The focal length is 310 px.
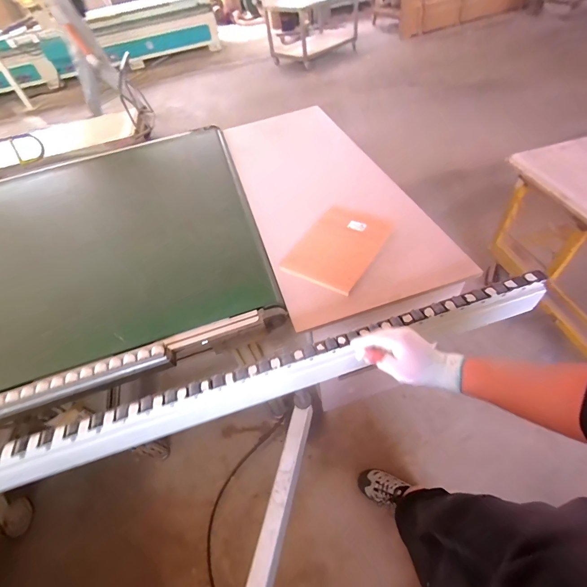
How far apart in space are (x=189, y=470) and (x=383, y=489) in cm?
83.2

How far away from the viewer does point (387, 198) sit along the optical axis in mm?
1115

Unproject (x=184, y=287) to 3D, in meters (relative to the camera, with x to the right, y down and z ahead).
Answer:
(-0.340, -0.017, 0.955)

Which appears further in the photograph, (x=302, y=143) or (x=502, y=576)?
(x=302, y=143)

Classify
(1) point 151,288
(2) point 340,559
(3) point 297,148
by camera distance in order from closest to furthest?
(1) point 151,288 → (2) point 340,559 → (3) point 297,148

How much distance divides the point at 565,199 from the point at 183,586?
202.3 cm

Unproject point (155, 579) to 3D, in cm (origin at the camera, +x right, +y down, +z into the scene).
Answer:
(-51.1, 106.0, 113.7)

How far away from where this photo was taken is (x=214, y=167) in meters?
1.49

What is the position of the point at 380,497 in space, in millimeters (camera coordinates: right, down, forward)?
(335, 785, 1184)

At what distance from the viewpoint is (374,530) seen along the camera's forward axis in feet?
3.91

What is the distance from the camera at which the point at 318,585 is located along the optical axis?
1.09 m

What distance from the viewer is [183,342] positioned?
85.0 cm

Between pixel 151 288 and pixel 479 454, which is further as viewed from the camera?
pixel 479 454

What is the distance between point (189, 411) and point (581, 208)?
1.47m

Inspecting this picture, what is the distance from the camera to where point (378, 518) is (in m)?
1.21

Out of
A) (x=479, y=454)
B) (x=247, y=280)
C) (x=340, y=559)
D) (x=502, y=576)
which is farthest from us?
(x=479, y=454)

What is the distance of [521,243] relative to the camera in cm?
149.6

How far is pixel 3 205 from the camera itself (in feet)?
5.86

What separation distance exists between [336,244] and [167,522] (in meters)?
1.31

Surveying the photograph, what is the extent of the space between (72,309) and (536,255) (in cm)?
206.5

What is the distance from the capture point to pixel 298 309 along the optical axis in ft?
3.02

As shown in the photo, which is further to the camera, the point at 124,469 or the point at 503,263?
the point at 503,263

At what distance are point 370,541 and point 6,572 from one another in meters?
1.41
